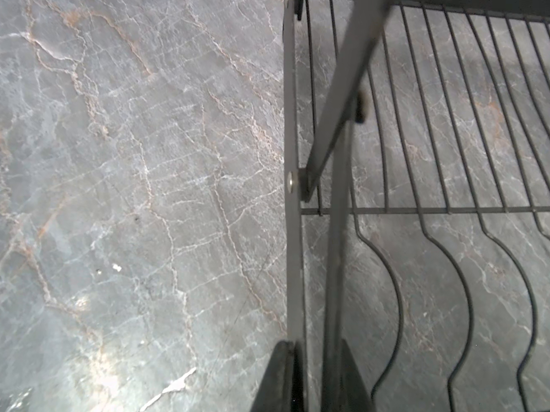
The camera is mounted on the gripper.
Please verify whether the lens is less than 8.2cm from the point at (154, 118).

no

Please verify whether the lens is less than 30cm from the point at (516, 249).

yes

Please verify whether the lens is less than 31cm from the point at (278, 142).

yes

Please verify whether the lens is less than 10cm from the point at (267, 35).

no

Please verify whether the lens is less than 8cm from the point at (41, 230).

no

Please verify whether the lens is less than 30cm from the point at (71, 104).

yes

